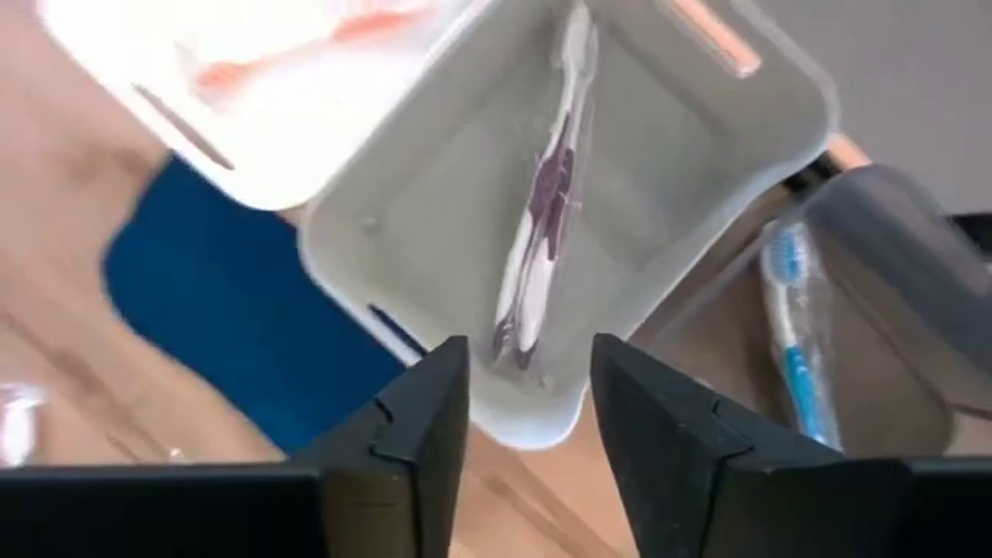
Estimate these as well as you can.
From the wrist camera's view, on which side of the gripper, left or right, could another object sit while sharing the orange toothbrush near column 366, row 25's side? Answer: Left.
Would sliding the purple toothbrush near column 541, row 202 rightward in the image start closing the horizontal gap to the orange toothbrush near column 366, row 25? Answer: No.
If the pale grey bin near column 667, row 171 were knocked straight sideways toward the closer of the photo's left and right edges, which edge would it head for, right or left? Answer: Right.
